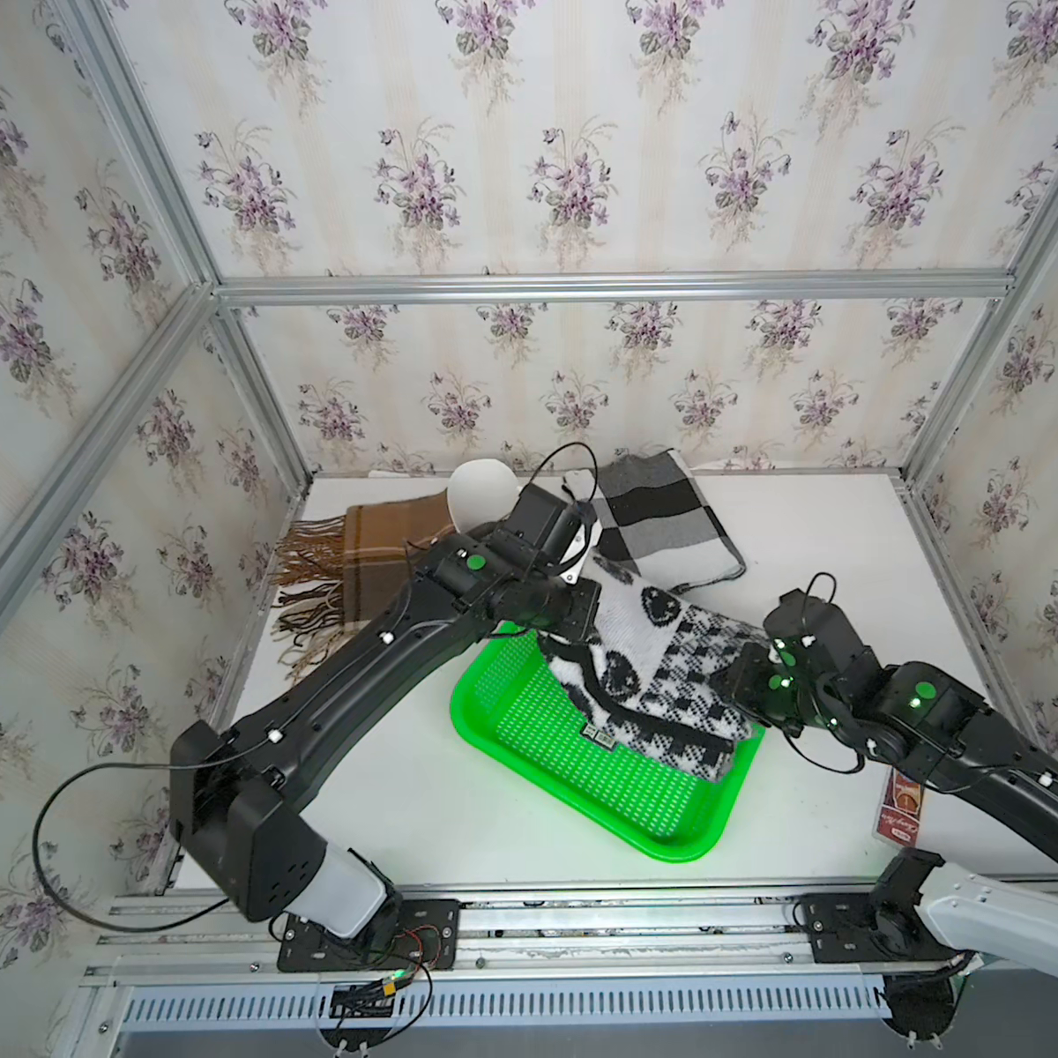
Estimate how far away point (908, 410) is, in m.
1.19
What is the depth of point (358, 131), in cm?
82.9
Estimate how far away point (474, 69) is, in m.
0.79
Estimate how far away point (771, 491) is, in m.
1.22
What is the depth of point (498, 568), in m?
0.53
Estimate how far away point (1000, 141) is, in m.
0.85
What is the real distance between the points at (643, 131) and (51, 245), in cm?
69.7
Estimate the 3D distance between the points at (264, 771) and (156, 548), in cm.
61.2
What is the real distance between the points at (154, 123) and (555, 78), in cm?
50.1
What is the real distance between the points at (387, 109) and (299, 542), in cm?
68.3
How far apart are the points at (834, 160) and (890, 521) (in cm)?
62.1
